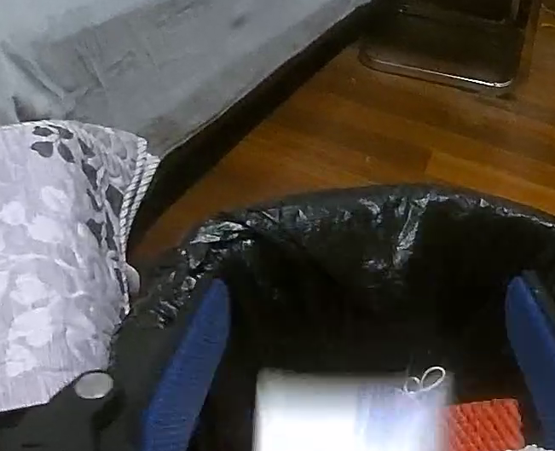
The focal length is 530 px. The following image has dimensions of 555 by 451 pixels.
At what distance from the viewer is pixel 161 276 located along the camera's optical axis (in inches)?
10.01

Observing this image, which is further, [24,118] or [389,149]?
[389,149]

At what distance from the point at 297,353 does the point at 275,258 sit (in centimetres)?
6.8

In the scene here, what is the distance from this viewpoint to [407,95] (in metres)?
1.381

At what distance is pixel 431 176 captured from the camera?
114.8 cm

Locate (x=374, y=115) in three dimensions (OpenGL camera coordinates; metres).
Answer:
(0.249, 0.283, -1.309)

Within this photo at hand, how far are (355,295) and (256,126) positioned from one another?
100.5 cm

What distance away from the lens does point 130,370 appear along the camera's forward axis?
0.279ft

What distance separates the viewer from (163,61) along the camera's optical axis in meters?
0.829

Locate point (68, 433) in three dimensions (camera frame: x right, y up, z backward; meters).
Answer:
(-0.031, -0.031, -0.068)

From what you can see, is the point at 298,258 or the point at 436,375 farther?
the point at 436,375

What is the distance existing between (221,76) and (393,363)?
0.762 meters

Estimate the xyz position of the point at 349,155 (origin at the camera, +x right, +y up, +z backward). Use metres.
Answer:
(0.165, 0.161, -1.192)

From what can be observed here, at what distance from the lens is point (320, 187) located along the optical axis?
1118 millimetres

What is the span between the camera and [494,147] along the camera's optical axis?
1.228 m

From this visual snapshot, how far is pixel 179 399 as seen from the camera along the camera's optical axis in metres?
0.084

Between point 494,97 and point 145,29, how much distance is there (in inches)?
41.75

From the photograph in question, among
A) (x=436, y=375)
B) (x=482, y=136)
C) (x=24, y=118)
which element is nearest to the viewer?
(x=436, y=375)

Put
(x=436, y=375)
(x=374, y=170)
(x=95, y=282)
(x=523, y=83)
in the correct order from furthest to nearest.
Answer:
1. (x=523, y=83)
2. (x=374, y=170)
3. (x=436, y=375)
4. (x=95, y=282)

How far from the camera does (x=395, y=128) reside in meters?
1.271

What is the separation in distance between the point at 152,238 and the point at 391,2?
132.4 centimetres

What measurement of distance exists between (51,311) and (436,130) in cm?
116.6

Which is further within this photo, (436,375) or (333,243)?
(436,375)
